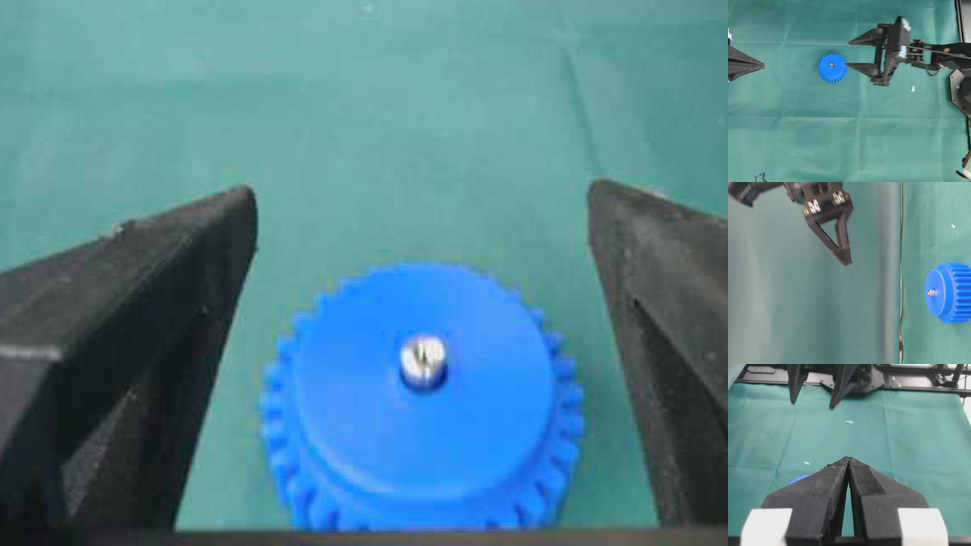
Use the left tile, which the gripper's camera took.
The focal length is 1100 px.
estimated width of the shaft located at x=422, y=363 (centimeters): 1.2
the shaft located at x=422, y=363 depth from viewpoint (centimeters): 28.9
